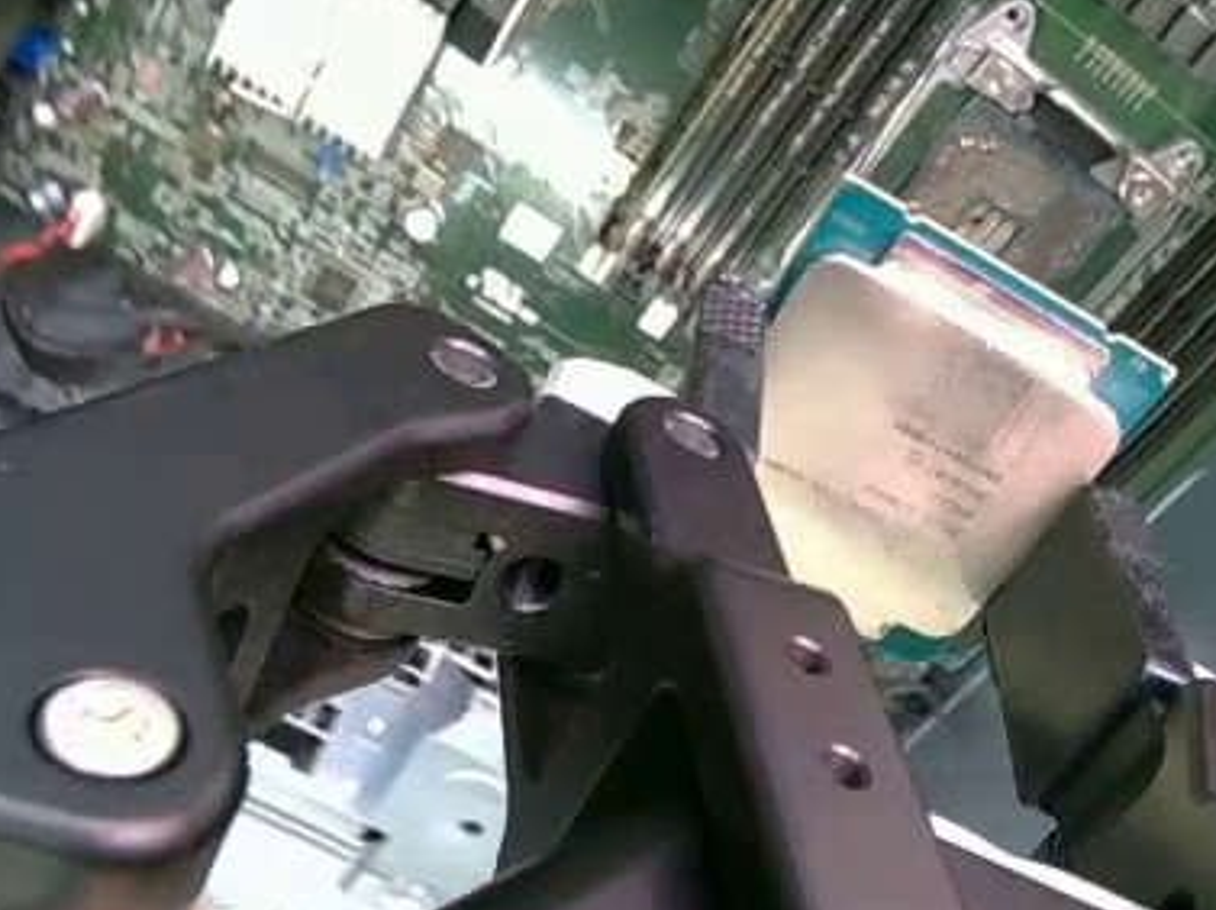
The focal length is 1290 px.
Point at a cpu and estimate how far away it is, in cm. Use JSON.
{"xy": [933, 430], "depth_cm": 14.4}
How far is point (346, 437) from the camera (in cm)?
8.9
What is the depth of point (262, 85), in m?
0.308
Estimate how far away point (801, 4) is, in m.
0.298
